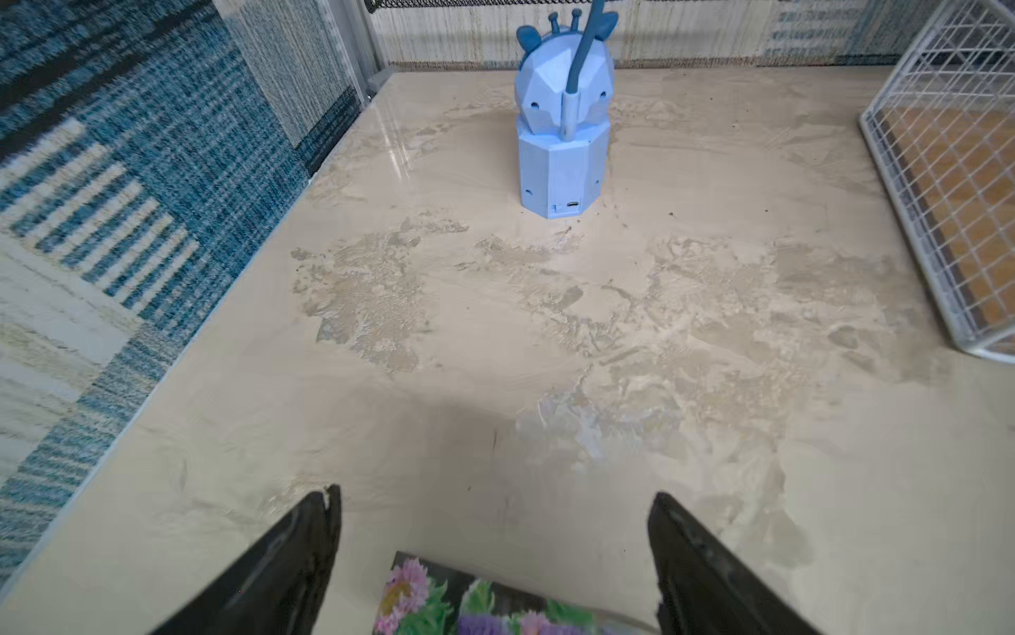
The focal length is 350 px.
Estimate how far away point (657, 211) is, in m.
0.255
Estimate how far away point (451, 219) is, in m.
0.275
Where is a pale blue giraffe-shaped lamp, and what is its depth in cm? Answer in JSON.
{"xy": [565, 73], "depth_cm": 20.3}
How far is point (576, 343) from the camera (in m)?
0.205
